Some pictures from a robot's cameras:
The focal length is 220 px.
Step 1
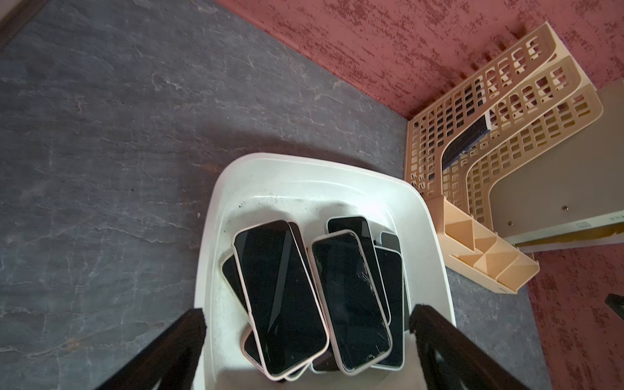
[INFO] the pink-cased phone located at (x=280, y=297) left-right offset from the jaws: 3.3 cm to the left
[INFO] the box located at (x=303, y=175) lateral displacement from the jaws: 0.8 cm to the left
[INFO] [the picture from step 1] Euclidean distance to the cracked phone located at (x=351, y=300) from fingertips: 21.0 cm
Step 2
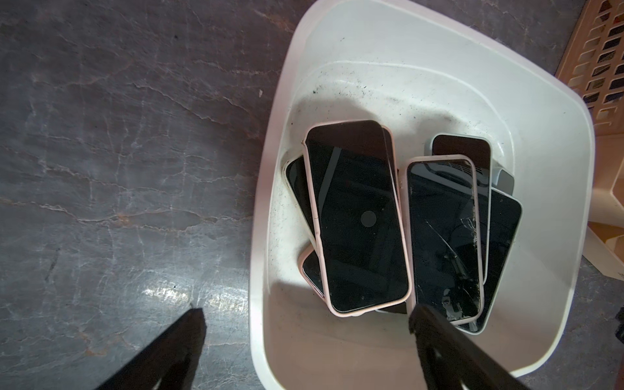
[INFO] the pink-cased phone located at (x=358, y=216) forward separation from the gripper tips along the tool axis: 9.4 cm
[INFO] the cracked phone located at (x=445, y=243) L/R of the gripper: right
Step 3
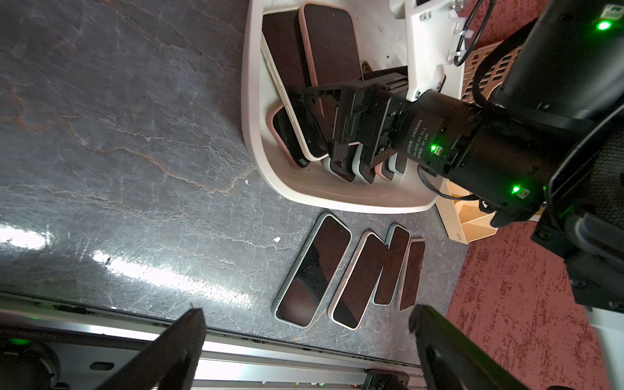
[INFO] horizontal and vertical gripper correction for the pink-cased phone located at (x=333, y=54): 2.8 cm to the right, then 10.9 cm up
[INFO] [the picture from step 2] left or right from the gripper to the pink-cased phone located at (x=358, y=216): right
